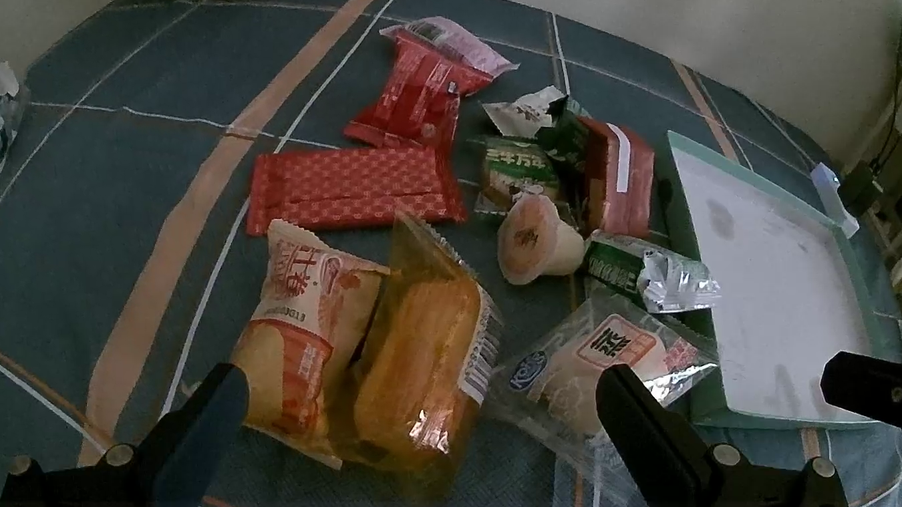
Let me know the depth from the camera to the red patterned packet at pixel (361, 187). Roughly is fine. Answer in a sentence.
It's 22cm away.
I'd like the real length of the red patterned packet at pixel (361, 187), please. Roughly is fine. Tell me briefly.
12cm end to end.
